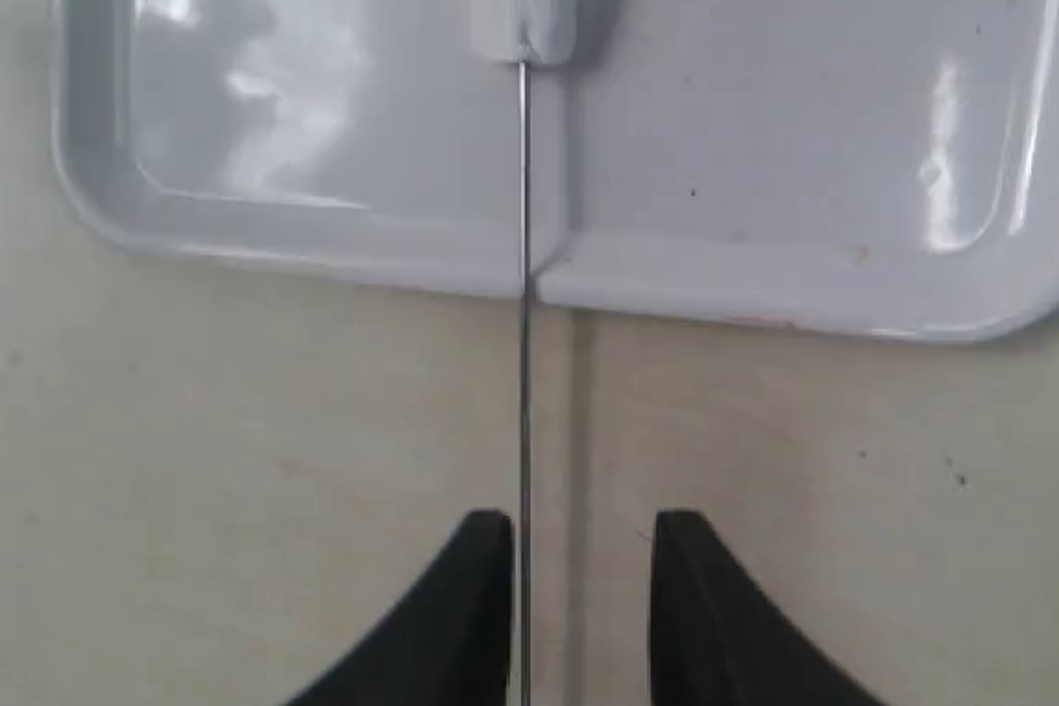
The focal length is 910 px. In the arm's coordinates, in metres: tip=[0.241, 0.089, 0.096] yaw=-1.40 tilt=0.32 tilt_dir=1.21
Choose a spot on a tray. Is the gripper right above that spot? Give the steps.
Tray: at (847, 132)
Where the gripper would land: (702, 387)
Offset right in the image ≈ 0.030 m
Offset up in the image ≈ 0.062 m
Image right, in the arm's axes = (cos(yaw), sin(yaw)) = (cos(-1.40), sin(-1.40)) = (0.170, -0.985)
Image up, in the arm's axes = (-sin(yaw), cos(yaw)) = (0.985, 0.170)
Move = offset right × image right + offset up × image up = 0.030 × (0.170, -0.985) + 0.062 × (0.985, 0.170) = (0.066, -0.019) m
Target = tip + move = (0.241, 0.089) + (0.066, -0.019) = (0.307, 0.070) m
Distance to move = √(0.066² + (-0.019)²) = 0.069 m
Lined up (within 0.02 m)? 0.069 ≥ 0.02, so no
